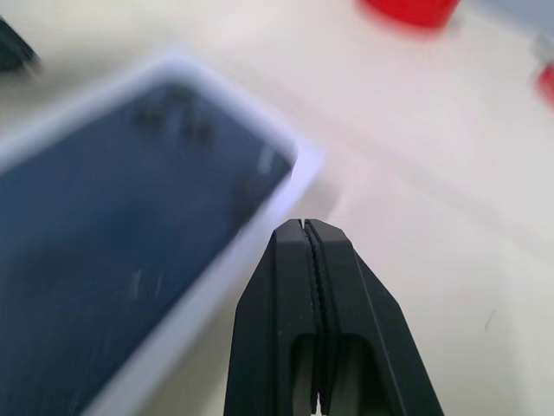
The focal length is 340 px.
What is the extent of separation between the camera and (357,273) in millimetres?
69

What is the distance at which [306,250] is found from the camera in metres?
0.075

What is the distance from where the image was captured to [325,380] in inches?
2.50

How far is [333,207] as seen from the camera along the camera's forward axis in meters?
0.175

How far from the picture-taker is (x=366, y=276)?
0.069 m

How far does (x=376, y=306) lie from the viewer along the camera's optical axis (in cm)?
6.4

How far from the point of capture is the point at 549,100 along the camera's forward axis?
337mm

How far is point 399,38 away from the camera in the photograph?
1.139 feet

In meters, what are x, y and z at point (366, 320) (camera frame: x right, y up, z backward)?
(0.017, -0.020, -0.060)

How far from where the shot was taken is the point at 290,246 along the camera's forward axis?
0.074m
